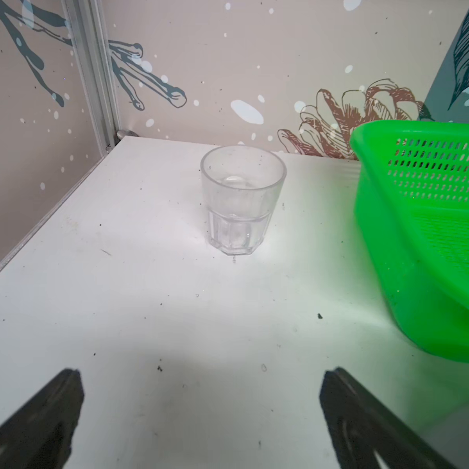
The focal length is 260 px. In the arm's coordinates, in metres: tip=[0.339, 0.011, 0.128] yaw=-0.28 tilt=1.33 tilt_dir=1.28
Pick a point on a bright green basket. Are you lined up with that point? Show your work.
Bright green basket: at (467, 194)
Going straight down, the gripper lands at: (199, 455)
Offset right in the image ≈ 0.327 m
Offset up in the image ≈ 0.229 m
Image right, in the arm's axes = (cos(yaw), sin(yaw)) = (cos(-0.28), sin(-0.28)) = (0.961, -0.276)
Image up, in the arm's axes = (-sin(yaw), cos(yaw)) = (0.276, 0.961)
Move = offset right * image right + offset up * image up = 0.327 * (0.961, -0.276) + 0.229 * (0.276, 0.961) = (0.377, 0.130) m
Goal = tip + move = (0.339, 0.011) + (0.377, 0.130) = (0.716, 0.141) m
Length of the move = sqrt(0.377^2 + 0.130^2) = 0.399 m
Lined up (within 0.02 m)? 0.399 >= 0.02, so no
